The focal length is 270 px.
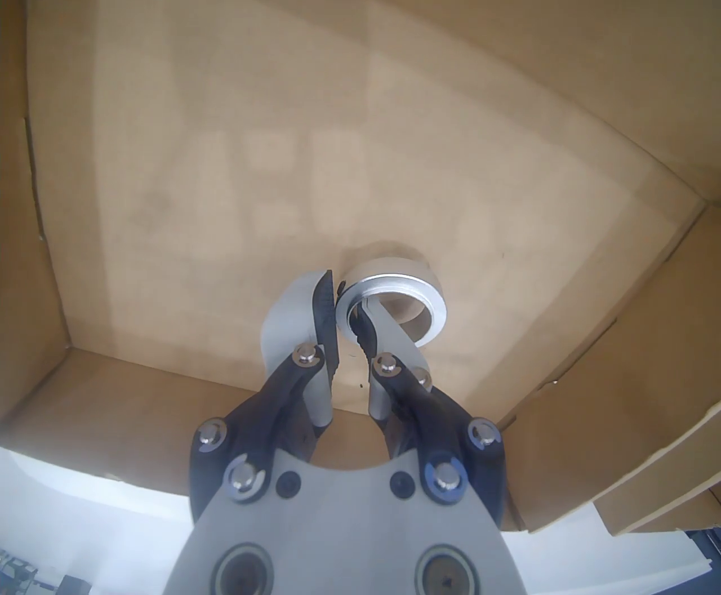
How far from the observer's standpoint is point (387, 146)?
0.107 m

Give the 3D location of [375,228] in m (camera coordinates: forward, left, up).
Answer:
(0.124, -0.012, 0.032)

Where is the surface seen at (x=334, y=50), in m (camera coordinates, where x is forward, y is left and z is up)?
(0.091, 0.005, 0.086)

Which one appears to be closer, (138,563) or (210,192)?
(210,192)

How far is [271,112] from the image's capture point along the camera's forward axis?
0.327 ft

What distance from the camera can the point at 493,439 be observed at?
0.069 metres

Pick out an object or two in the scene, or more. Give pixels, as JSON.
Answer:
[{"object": "silver metal ring", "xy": [388, 281]}]

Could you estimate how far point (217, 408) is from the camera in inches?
6.32

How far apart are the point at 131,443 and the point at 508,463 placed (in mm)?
238

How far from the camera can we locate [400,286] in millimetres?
110

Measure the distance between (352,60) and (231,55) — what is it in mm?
43

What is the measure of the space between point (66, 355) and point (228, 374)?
9.5cm

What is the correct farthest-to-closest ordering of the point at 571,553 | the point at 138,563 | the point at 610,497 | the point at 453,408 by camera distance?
the point at 571,553, the point at 138,563, the point at 610,497, the point at 453,408

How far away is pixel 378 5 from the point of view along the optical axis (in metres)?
0.084

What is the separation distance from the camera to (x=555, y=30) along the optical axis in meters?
0.082

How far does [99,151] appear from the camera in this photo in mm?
103

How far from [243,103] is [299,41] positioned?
29 millimetres
